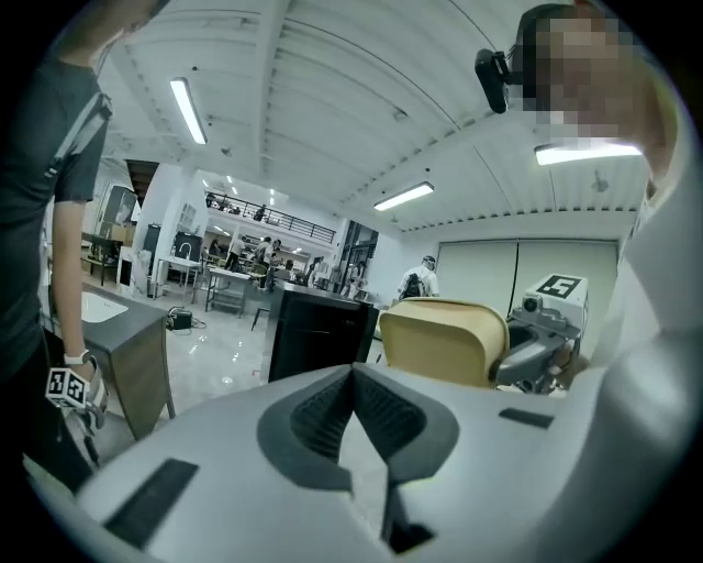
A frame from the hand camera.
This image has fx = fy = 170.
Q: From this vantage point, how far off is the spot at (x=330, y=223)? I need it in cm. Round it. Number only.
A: 473
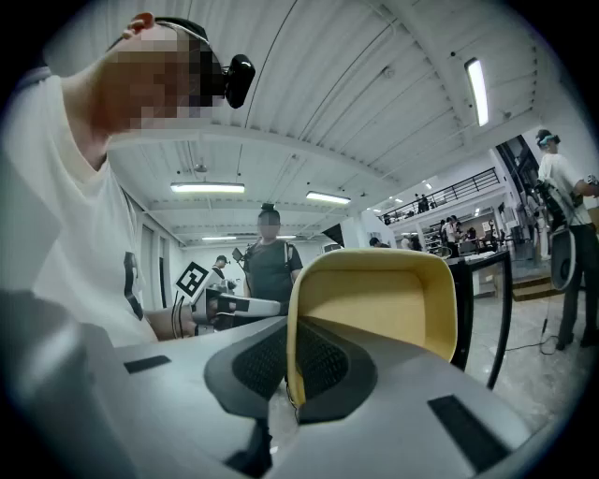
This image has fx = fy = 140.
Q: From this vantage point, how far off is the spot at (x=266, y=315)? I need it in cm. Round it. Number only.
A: 22
